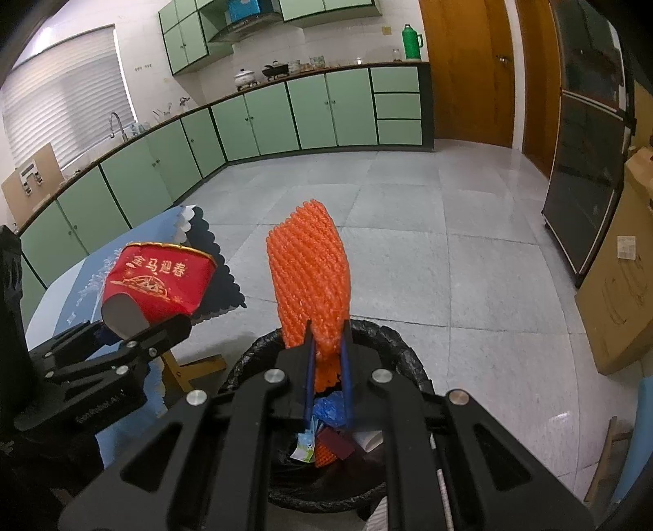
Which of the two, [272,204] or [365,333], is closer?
[365,333]

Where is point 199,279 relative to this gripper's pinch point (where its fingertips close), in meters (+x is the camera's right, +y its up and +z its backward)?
(-0.094, 0.028, -0.033)

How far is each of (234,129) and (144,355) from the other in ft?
8.675

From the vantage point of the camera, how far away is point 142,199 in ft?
5.105

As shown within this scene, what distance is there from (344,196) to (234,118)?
1615 millimetres

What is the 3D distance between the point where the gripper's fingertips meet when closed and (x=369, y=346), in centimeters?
30.6

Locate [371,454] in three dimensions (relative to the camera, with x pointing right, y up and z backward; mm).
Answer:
(87, -381, -402)

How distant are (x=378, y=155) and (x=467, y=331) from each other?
5.300 ft

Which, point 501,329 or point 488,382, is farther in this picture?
point 501,329

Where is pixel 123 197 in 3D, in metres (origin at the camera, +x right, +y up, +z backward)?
(-1.574, 0.531, -1.380)

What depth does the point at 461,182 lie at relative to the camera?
4.390 feet

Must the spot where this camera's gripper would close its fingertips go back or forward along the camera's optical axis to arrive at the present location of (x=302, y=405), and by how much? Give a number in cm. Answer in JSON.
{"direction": "back", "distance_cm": 6.2}

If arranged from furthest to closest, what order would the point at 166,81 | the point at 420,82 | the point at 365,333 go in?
the point at 166,81 → the point at 420,82 → the point at 365,333

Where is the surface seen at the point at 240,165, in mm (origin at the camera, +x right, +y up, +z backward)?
(-916, 1054, -2339)

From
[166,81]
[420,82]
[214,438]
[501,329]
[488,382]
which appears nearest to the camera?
[214,438]

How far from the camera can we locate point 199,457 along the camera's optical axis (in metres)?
0.046

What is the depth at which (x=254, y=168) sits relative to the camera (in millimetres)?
2141

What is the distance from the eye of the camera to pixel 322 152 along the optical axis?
2.093 metres

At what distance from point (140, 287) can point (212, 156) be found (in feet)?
8.602

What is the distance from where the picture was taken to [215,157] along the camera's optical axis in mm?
2270

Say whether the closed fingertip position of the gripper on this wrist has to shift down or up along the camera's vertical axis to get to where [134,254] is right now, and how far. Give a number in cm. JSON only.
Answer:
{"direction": "up", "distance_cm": 4.6}

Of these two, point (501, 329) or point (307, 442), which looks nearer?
point (307, 442)

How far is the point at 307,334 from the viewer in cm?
10.7

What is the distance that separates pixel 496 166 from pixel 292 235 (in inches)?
78.06

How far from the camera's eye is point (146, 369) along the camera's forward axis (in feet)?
0.286

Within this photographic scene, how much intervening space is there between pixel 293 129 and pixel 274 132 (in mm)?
199

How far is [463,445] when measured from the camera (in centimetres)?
4.5
